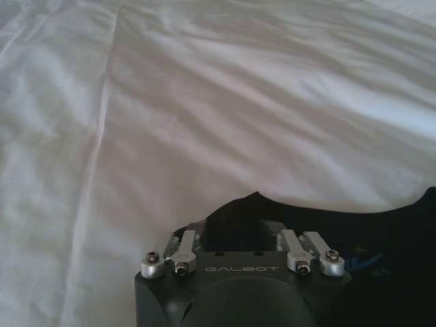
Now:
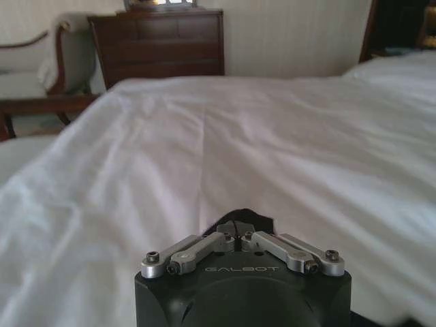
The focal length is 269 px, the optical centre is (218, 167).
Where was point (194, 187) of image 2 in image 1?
[99, 71]
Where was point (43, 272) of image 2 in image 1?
out of view
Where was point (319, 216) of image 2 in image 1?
[226, 88]
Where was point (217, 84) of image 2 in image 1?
out of view
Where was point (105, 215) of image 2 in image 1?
out of view
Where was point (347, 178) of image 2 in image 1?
[259, 54]
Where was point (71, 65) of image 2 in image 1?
out of view
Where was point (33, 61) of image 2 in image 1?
out of view
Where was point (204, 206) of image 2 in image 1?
[108, 86]
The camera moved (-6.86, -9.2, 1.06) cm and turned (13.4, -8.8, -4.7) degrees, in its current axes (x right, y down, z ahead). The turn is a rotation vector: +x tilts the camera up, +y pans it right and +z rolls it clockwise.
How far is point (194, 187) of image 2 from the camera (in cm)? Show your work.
Match in image 1: (99, 71)
Lens distortion: small
Without the rotation = (99, 71) rotated by (-13.4, 8.8, 4.7) degrees = (155, 134)
Parallax in y = 134 − 187 = -53 px
Pixels from centre = 134 − 167 = -33 px
Depth = (focal length × move down − pixels from centre × move ahead) ÷ parallax = (269 × (-9.2) − (-33) × 1.06) ÷ (-53) = (-2474.8 − (-34.98)) ÷ (-53) = -2439.82 ÷ (-53) = 46.0 cm
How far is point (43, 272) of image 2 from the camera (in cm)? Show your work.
Match in image 1: out of view, so can't triangulate
Depth ≈ 32.3 cm
